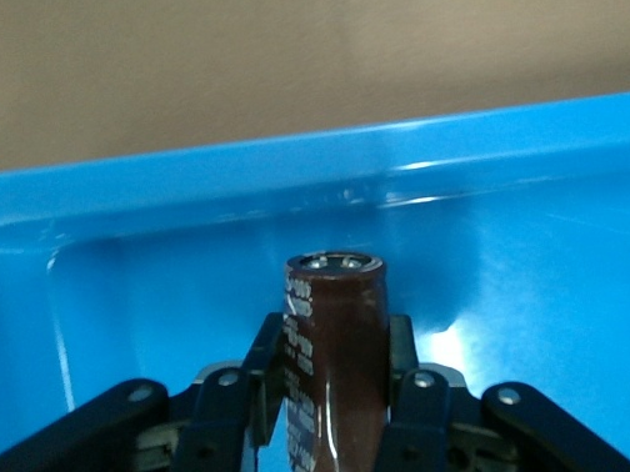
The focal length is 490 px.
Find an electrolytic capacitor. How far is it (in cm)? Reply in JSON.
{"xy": [335, 355], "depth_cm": 12.2}
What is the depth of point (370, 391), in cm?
12.4
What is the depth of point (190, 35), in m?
0.155
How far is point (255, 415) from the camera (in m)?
0.119
